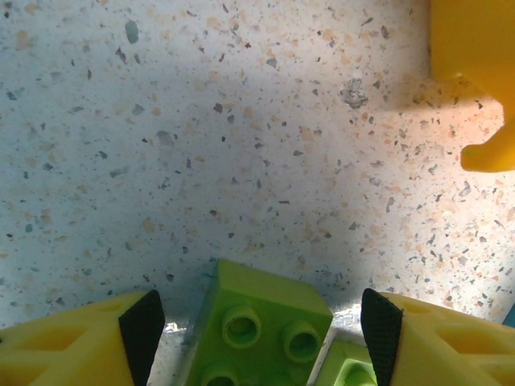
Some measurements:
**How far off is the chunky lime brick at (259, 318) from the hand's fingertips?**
14 mm

